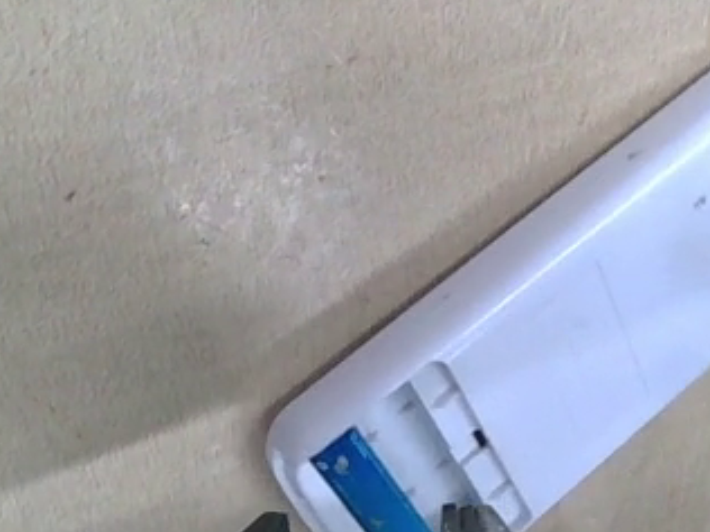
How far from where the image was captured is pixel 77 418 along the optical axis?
16.0 cm

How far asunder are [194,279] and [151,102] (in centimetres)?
2.9

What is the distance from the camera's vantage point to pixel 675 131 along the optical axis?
0.180m

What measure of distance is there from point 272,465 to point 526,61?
0.286 ft

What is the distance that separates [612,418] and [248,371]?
7.4 centimetres

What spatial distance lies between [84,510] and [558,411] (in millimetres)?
88

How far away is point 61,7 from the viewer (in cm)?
13.9

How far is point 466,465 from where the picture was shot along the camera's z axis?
0.179 m

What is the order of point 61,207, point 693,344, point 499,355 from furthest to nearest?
1. point 693,344
2. point 499,355
3. point 61,207

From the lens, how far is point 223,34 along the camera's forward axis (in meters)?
0.150

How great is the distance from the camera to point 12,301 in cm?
14.9

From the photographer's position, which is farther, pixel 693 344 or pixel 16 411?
pixel 693 344

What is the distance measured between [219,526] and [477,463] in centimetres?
5.0

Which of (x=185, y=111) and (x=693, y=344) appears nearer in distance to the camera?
(x=185, y=111)

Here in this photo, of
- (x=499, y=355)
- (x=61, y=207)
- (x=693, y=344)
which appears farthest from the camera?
(x=693, y=344)

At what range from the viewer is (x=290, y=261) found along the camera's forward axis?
0.168 metres

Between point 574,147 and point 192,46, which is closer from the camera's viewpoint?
point 192,46

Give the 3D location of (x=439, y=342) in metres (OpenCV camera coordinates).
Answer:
(0.015, 0.013, 0.166)

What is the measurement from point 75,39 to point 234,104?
0.082ft

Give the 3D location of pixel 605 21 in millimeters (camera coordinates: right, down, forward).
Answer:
(46, -45, 179)

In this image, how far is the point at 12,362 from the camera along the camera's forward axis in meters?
0.152

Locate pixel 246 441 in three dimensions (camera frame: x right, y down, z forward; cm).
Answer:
(-2.0, 3.2, 17.6)

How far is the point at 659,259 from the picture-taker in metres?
0.180
